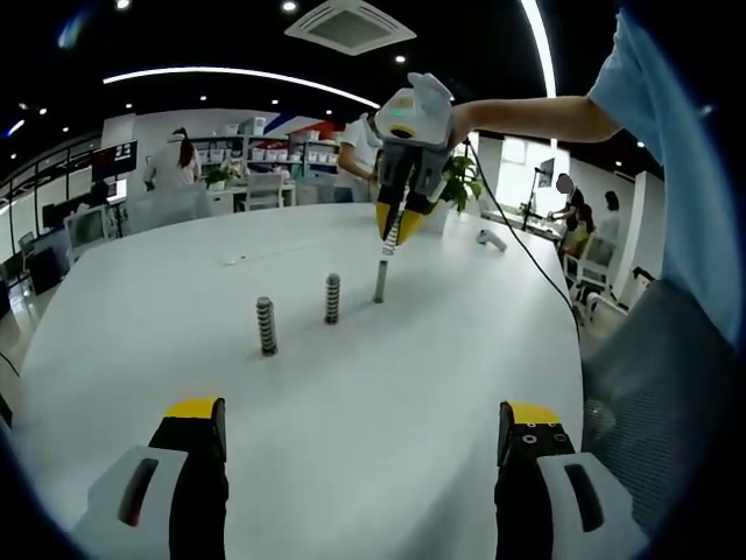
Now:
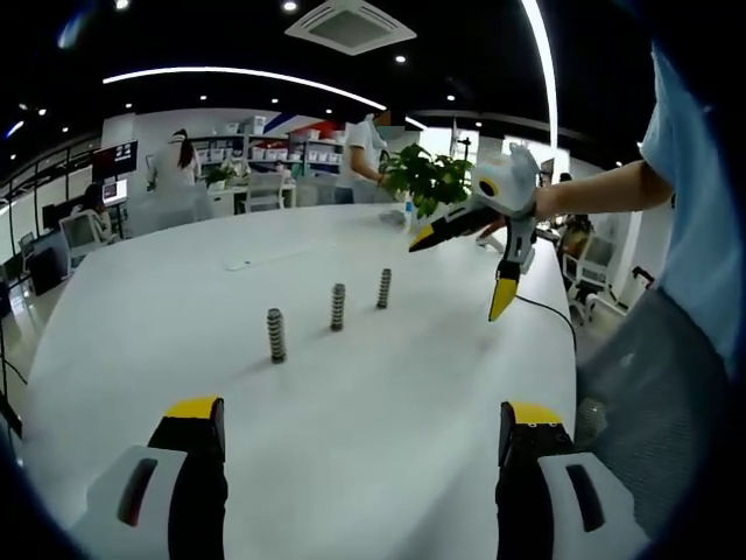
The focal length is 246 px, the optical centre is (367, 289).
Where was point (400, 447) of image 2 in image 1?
[394, 443]
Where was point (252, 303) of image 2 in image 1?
[245, 298]
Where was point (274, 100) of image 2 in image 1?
[274, 101]
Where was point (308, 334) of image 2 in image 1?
[302, 326]
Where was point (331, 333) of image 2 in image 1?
[326, 325]
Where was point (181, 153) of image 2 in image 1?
[181, 153]
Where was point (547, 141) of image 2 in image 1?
[547, 142]
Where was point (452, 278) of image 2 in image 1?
[451, 273]
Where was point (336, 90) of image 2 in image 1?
[335, 90]
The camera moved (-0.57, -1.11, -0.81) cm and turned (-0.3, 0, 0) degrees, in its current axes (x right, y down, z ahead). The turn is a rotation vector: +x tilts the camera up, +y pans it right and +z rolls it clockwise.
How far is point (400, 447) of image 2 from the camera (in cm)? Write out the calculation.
Match in image 1: (394, 443)
Lens distortion: too large to triangulate
Depth ~ 16.3 cm
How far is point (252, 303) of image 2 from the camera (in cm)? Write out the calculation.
Match in image 1: (245, 298)
Lens distortion: too large to triangulate
Depth ~ 32.7 cm
